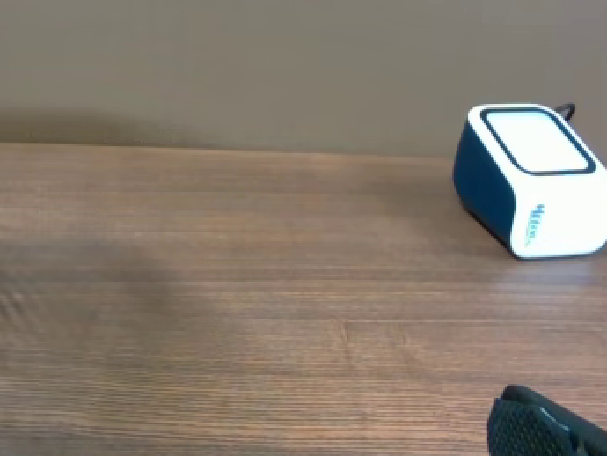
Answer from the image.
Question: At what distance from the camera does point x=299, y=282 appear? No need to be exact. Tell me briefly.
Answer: Its depth is about 0.43 m.

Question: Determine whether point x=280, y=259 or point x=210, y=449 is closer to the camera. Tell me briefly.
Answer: Closer: point x=210, y=449

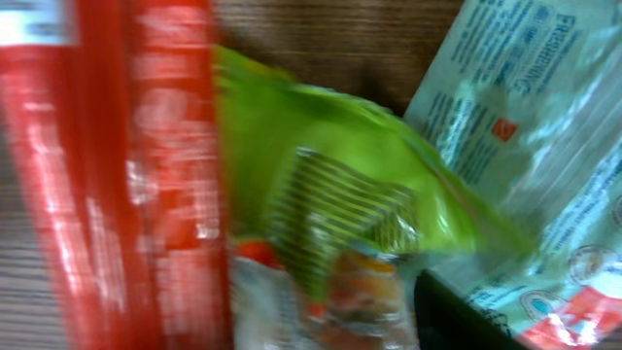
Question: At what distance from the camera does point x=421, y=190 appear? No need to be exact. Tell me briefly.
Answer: Its depth is about 0.09 m.

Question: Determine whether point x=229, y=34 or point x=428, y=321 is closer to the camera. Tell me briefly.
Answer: Closer: point x=428, y=321

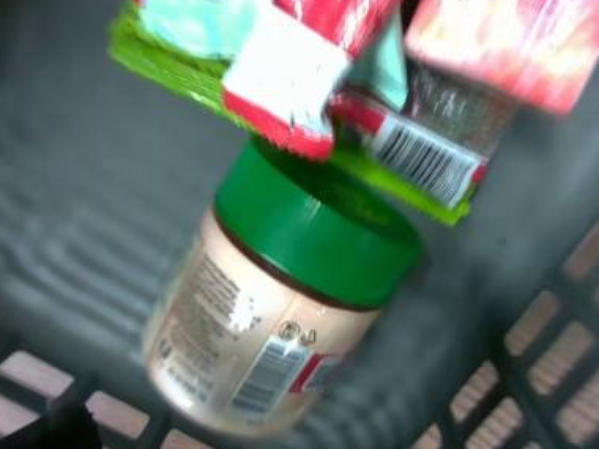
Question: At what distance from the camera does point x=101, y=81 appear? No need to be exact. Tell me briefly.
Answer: Its depth is about 0.20 m.

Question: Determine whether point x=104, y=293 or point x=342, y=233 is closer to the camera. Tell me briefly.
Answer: Closer: point x=342, y=233

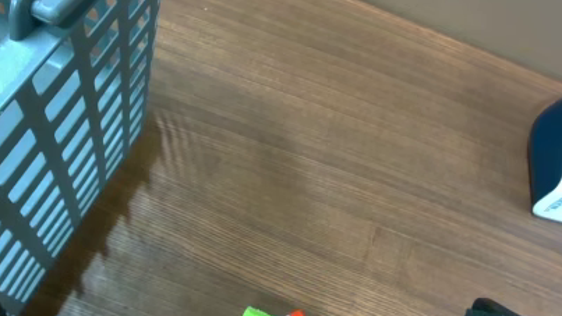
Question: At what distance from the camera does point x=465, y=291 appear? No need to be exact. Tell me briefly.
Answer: Its depth is about 0.44 m.

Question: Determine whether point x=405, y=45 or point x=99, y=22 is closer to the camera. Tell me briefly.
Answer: Closer: point x=99, y=22

